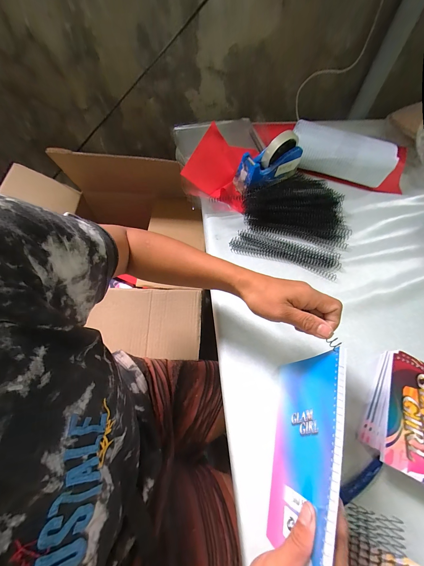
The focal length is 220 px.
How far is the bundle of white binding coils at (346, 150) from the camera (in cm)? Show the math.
Endpoints: (293, 130), (398, 159)
Actual size ≈ 27.8 cm
Apparent size = √((398 − 293)² + (159 − 130)²) = 109 px
Distance from the camera = focal length × actual size ÷ apparent size = 220 × 27.8 ÷ 109 = 56.1 cm
